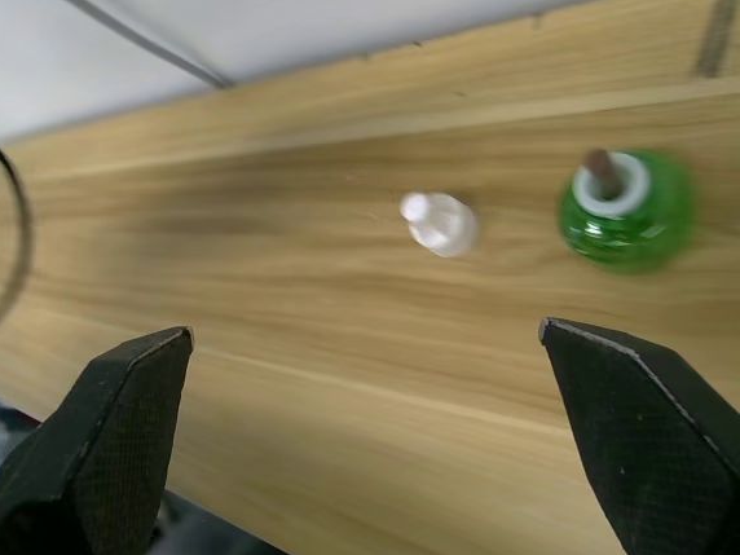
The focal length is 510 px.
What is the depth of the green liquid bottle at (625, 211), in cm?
18.1
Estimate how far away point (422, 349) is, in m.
0.245
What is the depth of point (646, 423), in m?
0.070
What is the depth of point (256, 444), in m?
0.294
